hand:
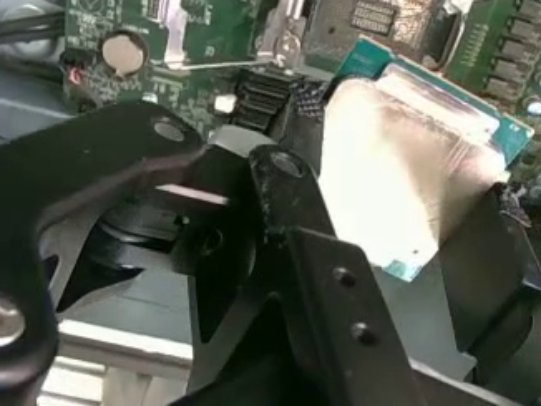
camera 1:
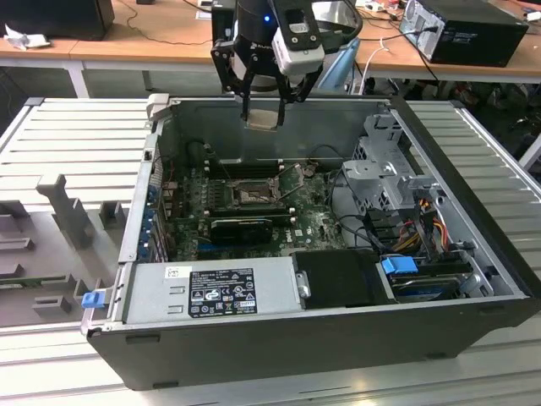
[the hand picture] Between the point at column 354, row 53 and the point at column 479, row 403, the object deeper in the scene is the point at column 354, row 53.
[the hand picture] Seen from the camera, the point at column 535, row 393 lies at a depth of 95 millimetres.
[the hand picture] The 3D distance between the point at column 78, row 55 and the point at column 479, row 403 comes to 297 millimetres.
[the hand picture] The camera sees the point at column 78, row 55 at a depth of 337 millimetres.
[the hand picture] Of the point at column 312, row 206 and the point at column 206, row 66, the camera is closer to the point at column 312, row 206.
